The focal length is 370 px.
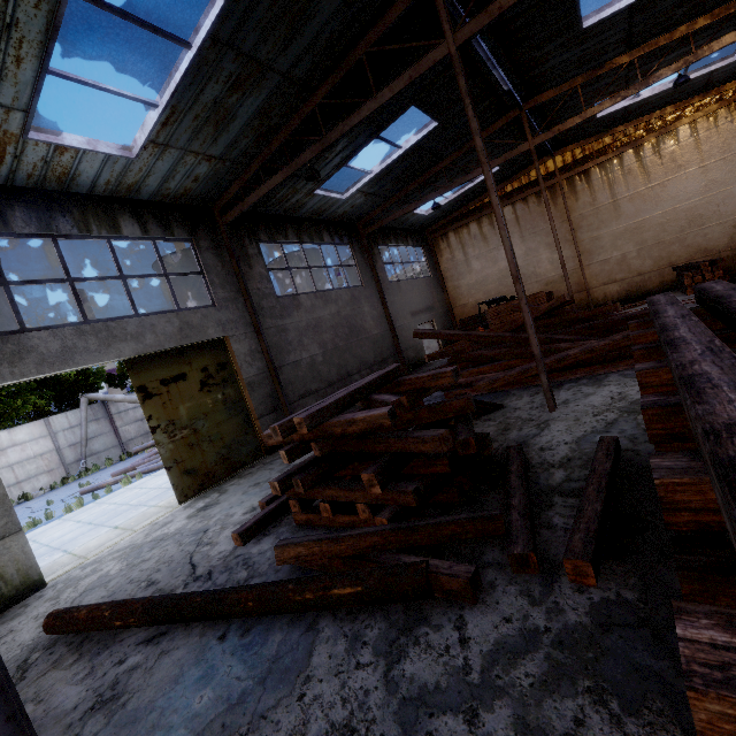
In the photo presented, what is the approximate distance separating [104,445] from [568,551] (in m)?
26.1

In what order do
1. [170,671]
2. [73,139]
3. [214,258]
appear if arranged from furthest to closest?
[214,258], [73,139], [170,671]

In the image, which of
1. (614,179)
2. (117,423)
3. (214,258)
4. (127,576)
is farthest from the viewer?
(117,423)

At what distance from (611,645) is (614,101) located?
600 inches

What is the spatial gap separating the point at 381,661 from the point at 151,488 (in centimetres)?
1223

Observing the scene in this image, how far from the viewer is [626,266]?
19.2m

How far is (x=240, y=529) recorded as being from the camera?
20.2ft

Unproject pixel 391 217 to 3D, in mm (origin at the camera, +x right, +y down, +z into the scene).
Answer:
(1084, -6901, 16922)

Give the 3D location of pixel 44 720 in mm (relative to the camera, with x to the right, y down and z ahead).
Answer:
(-3258, 3547, 3703)

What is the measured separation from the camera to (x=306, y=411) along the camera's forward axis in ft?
18.1

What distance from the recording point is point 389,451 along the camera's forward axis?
209 inches

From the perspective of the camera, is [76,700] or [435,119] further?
[435,119]

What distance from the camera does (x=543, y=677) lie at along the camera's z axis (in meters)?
2.61

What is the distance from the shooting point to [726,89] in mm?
15734

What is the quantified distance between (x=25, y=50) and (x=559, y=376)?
11.9m

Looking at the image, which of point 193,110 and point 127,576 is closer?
point 127,576

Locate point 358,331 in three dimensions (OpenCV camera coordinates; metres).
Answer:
(-0.43, -1.61, 16.31)

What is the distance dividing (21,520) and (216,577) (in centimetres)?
1463

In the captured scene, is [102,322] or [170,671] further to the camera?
[102,322]

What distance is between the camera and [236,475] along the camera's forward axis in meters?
10.4

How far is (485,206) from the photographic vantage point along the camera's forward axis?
72.7 ft

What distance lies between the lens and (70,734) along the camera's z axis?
11.3 ft

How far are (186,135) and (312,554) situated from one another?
360 inches
